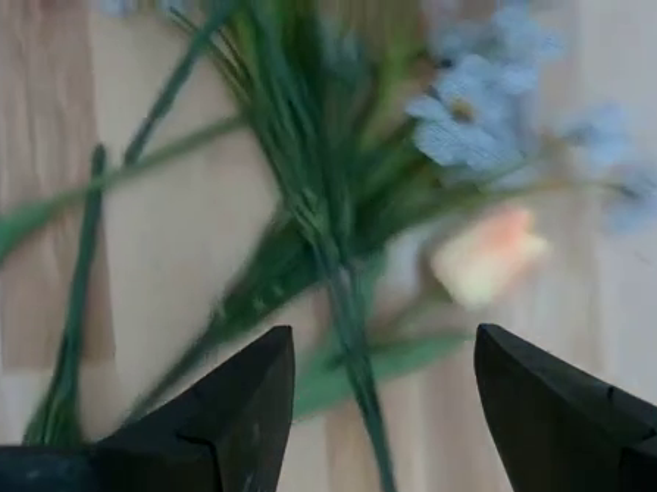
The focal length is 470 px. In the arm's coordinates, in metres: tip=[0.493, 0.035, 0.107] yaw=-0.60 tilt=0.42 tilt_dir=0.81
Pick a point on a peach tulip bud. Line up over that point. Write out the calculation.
Peach tulip bud: at (487, 256)
Going straight down, the gripper lands at: (349, 320)
Error right in the image ≈ 0.053 m
Error up in the image ≈ 0.028 m
Image right, in the arm's axes = (cos(yaw), sin(yaw)) = (cos(-0.60), sin(-0.60)) = (0.825, -0.565)
Image up, in the arm's axes = (-sin(yaw), cos(yaw)) = (0.565, 0.825)
Move = error right * image right + error up * image up = 0.053 * (0.825, -0.565) + 0.028 * (0.565, 0.825) = (0.060, -0.007) m
Goal = tip + move = (0.493, 0.035) + (0.060, -0.007) = (0.553, 0.028) m
Length of the move = sqrt(0.060^2 + (-0.007)^2) = 0.060 m
Lined up before moving (within 0.02 m)? 0.060 >= 0.02, so no
